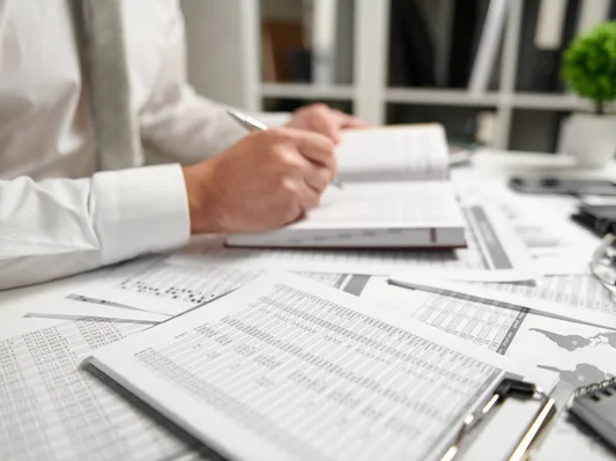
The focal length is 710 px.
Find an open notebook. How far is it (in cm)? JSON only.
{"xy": [380, 198], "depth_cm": 62.6}
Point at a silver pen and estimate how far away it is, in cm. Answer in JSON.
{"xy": [259, 126], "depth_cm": 62.4}
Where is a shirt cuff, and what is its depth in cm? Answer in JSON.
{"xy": [140, 210], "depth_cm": 53.3}
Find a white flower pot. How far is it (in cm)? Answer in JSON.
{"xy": [595, 138], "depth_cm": 83.9}
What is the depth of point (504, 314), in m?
0.471
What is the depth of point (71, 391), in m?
0.396
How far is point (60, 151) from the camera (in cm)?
62.6
